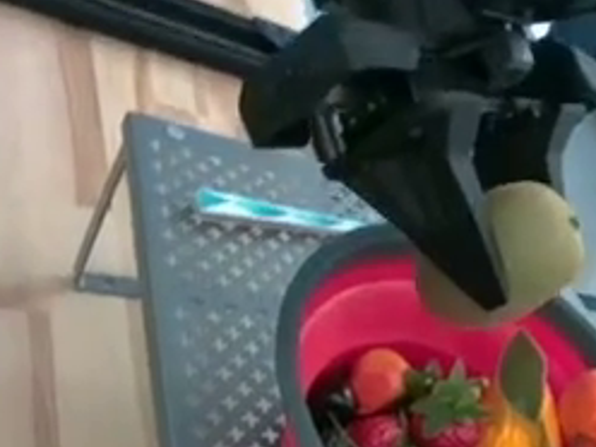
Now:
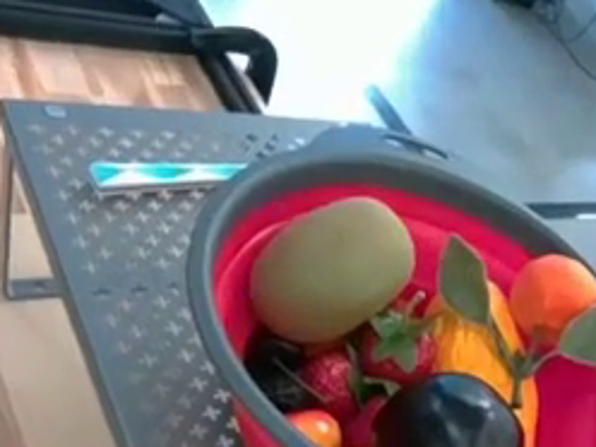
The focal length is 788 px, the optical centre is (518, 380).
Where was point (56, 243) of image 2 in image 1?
[149, 256]
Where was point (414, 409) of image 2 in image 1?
out of view
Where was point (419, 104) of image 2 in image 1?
hidden
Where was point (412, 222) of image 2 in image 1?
hidden
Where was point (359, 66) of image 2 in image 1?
hidden
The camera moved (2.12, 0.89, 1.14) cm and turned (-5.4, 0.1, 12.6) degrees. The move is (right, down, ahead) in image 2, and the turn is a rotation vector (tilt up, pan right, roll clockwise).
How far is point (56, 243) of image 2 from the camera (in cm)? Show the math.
In image 1: (149, 256)
Lens distortion: small
Corrected for the turn = (149, 256) rotated by (5.4, -0.1, -12.6) degrees = (115, 265)
Shift in x = 115 − 56 = 59 px
Pixels from centre = 115 − 518 = -403 px
Depth = (focal length × move right − pixels from centre × move ahead) / shift = (788 × 2.12 − (-403) × 1.14) / 59 = (1670.56 − (-459.42)) / 59 = 2129.98 / 59 = 36.1 cm
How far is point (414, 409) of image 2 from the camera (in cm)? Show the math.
In image 1: out of view, so can't triangulate
Depth by eye ≈ 29.0 cm
